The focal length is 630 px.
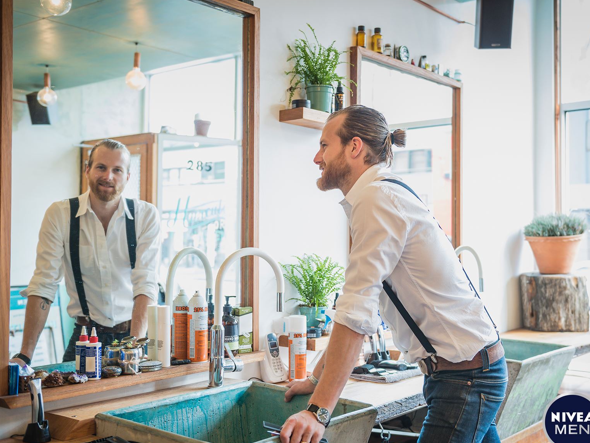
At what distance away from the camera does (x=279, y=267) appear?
2.29 meters

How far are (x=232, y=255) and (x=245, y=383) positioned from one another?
0.44 m

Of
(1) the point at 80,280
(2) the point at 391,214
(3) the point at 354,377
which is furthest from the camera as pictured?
(3) the point at 354,377

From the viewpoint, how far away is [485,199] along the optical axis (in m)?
4.08

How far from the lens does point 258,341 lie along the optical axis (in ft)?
8.12

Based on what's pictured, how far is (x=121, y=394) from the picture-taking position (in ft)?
6.59

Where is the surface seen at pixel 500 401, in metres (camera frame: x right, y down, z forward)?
(0.55, 0.48, 1.67)

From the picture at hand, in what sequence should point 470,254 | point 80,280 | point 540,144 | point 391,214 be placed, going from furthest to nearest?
point 540,144 > point 470,254 > point 80,280 > point 391,214

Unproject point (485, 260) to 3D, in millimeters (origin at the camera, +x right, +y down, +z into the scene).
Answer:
(1234, 253, 4046)

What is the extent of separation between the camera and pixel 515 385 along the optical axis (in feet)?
7.96

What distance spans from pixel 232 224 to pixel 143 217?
41cm

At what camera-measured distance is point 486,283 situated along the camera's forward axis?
13.2ft

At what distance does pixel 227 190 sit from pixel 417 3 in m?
1.80

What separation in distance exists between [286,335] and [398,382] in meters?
0.47

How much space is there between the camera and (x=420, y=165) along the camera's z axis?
11.6 ft

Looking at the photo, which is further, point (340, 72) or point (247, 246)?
point (340, 72)

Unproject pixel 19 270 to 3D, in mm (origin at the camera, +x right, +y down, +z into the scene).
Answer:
(-789, 141, 1798)

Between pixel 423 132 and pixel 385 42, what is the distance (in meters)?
0.58

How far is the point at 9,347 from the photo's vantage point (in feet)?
5.77

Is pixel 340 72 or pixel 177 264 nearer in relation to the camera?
pixel 177 264

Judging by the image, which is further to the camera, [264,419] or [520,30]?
[520,30]

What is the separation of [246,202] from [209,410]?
0.84 metres

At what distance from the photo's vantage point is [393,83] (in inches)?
128
